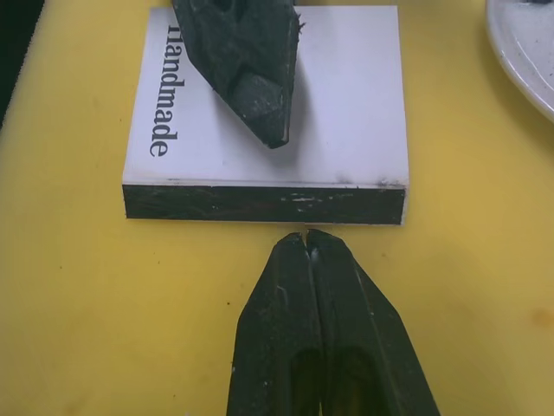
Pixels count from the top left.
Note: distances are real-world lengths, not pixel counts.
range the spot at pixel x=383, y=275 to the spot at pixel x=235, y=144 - 5.7 cm.
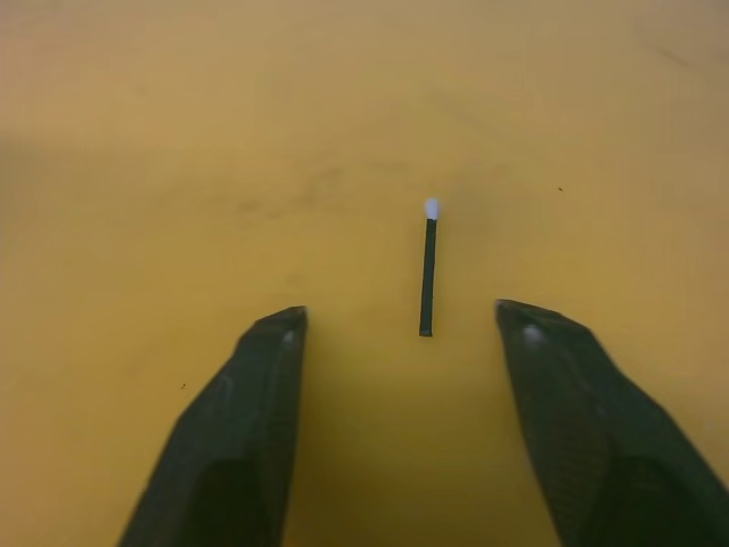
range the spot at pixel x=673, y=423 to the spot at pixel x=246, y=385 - 6.3 cm.
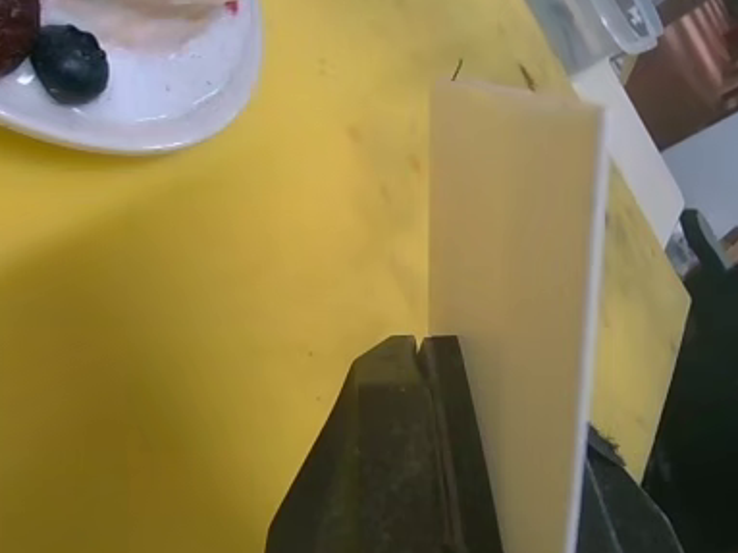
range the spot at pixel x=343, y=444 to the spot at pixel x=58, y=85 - 8.7 cm.
